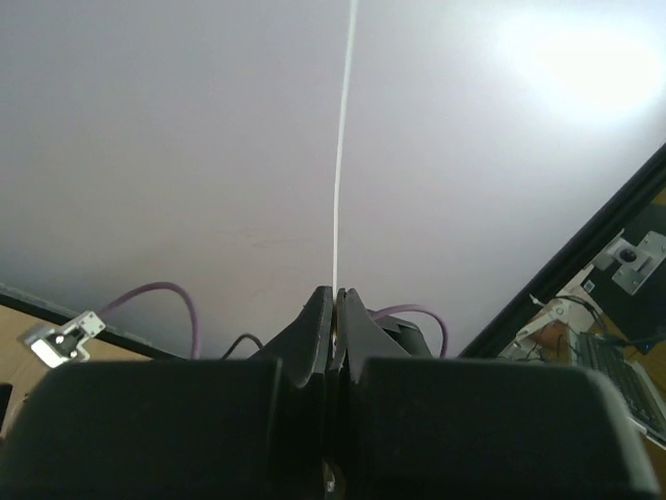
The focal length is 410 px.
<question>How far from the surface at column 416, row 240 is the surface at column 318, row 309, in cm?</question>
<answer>62.6</answer>
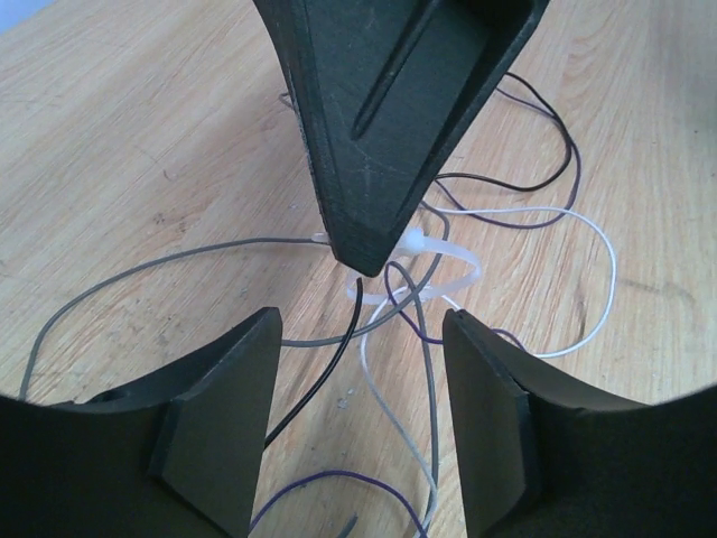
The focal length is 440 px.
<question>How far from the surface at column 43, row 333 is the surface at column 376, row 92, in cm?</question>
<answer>24.5</answer>
